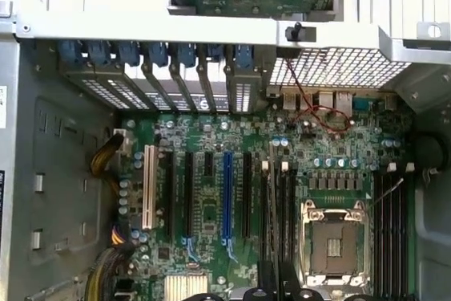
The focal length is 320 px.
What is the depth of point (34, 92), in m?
0.205
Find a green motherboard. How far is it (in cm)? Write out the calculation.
Location: (204, 242)
Endpoints: (120, 217), (372, 198)
Size in pixels = √((372 − 120)² + (217 − 198)²) = 253 px
Actual size ≈ 27.3 cm
Distance from the camera = focal length × actual size / size in pixels = 320 × 27.3 / 253 = 34.5 cm
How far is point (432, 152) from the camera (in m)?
0.319
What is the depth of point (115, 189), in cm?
33.2
